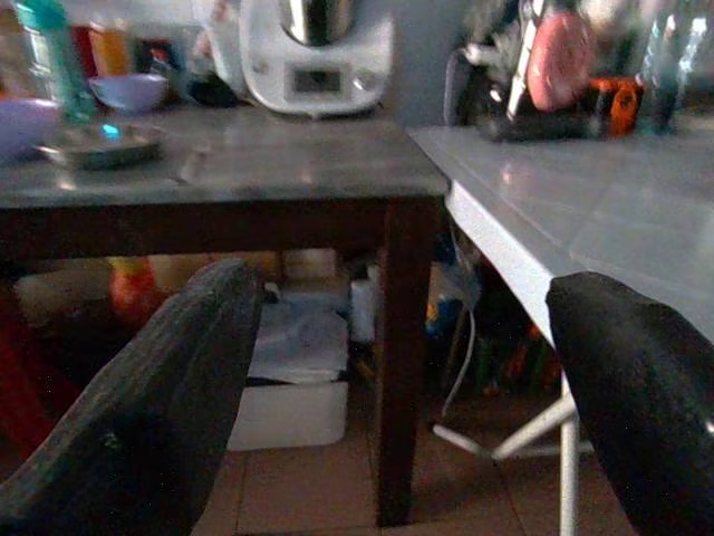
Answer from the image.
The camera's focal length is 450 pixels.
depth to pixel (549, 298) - 0.103 meters.
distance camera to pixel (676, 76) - 0.719 meters.
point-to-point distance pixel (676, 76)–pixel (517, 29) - 0.274 meters.
